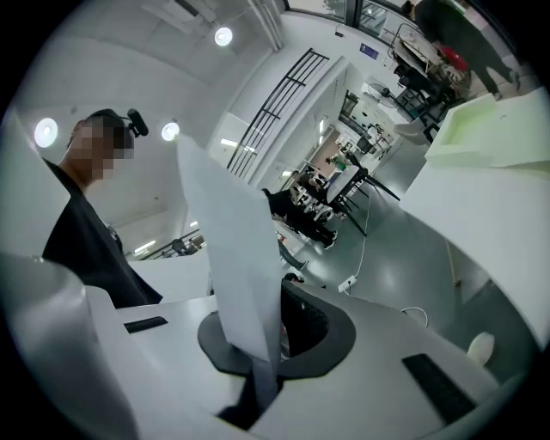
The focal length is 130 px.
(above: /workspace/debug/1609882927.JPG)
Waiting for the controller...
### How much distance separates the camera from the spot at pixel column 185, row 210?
The camera is separated from the spot at pixel column 185, row 210 by 5.11 m.

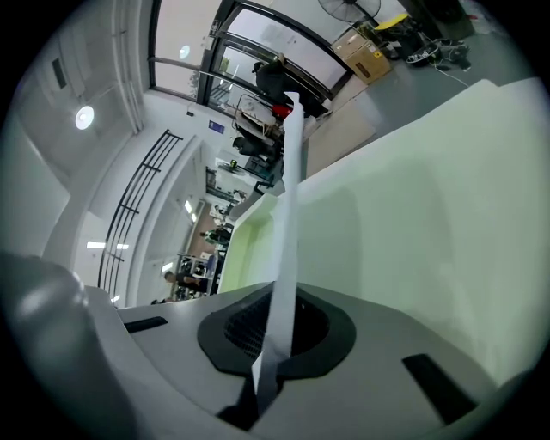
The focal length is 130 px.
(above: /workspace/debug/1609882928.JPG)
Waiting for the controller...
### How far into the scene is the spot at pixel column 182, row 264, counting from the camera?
Measured from the camera, the spot at pixel column 182, row 264 is 2.69 m away.

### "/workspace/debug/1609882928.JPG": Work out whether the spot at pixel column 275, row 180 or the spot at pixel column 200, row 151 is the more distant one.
Comparing how far the spot at pixel column 275, row 180 and the spot at pixel column 200, row 151 are from the camera, the farther is the spot at pixel column 200, row 151.

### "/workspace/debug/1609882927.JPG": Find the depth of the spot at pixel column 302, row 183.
The spot at pixel column 302, row 183 appears at a camera distance of 2.62 m.

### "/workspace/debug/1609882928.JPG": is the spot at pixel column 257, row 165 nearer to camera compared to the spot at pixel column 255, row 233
no

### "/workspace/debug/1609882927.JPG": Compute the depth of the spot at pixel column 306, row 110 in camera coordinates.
The camera sees the spot at pixel column 306, row 110 at a depth of 2.72 m.

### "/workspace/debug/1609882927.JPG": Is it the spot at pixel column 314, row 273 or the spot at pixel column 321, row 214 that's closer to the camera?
Weighing the spot at pixel column 314, row 273 against the spot at pixel column 321, row 214 for camera distance, the nearer is the spot at pixel column 314, row 273.

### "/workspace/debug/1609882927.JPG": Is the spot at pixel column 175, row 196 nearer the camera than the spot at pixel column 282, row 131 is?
no

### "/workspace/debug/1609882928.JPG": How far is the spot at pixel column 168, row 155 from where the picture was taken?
The spot at pixel column 168, row 155 has a depth from the camera of 2.80 m.

